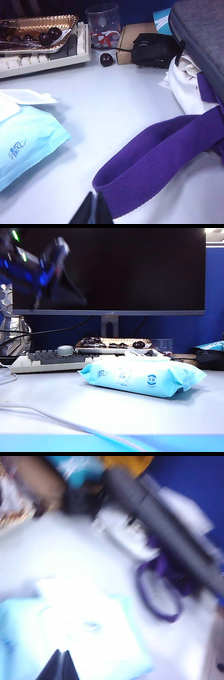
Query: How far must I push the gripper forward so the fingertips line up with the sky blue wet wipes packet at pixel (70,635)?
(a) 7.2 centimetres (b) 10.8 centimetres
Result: b
